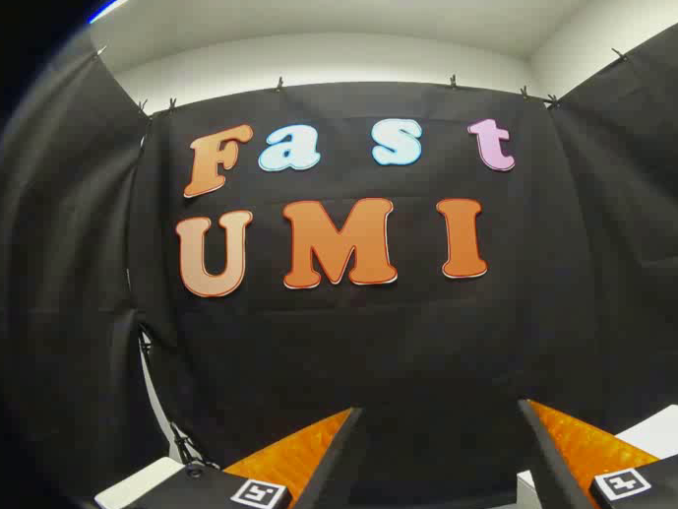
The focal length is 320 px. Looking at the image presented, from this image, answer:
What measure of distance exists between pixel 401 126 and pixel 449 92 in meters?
0.423

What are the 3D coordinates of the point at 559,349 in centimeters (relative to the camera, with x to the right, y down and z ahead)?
(83.9, 42.4, 98.8)

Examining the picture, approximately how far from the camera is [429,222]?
1184mm

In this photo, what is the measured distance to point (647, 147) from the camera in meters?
0.759

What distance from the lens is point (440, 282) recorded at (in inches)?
44.32

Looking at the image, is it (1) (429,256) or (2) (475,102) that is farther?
(2) (475,102)

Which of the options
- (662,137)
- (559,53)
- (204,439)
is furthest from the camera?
(559,53)

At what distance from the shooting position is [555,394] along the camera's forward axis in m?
0.949

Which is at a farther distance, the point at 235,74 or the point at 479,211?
the point at 235,74

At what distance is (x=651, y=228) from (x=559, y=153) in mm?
678

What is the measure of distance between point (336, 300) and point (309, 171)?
604 millimetres

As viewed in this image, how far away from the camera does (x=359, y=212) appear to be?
1214 mm

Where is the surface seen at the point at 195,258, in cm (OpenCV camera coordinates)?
(-61.4, 0.5, 126.7)

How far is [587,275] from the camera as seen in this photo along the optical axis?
1.036m

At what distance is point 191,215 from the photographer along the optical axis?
1.315 metres

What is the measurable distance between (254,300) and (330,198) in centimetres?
52.7

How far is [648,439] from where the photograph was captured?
30.6 centimetres

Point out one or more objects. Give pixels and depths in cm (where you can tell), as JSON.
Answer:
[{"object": "black cloth wall", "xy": [391, 346], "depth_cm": 109.7}, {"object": "small white slab", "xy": [138, 484]}]
